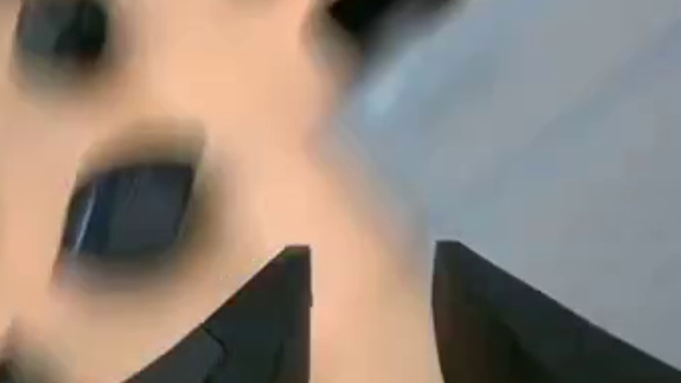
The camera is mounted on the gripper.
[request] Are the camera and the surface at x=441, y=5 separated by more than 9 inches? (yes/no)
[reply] yes
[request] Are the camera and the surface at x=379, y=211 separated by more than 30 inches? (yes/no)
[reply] no
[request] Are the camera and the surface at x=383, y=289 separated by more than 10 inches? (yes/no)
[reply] yes
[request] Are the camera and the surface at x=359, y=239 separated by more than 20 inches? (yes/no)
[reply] no
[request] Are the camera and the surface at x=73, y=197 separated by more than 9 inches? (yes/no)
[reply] yes
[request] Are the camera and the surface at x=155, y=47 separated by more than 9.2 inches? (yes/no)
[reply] yes
